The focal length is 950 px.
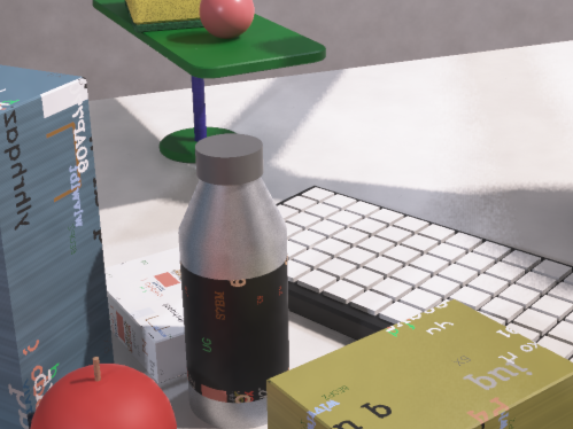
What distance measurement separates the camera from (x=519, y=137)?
802 mm

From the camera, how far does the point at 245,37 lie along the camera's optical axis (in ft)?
2.25

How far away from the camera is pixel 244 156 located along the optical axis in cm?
40.6

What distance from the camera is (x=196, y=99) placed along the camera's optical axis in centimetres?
76.6

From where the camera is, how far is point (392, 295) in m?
0.53

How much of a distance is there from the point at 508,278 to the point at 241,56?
0.23 meters

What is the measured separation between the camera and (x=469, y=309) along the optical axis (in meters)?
0.45

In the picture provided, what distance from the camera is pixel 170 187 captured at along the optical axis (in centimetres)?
71.6

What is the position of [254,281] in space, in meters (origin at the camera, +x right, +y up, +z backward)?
(-0.014, -0.030, -0.420)

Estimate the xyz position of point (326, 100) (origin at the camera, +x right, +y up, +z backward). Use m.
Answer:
(0.038, 0.109, -0.902)

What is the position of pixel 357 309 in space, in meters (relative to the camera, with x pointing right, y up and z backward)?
(0.038, -0.051, -0.522)

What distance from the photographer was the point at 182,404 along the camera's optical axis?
0.47 metres

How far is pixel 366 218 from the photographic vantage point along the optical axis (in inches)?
24.41
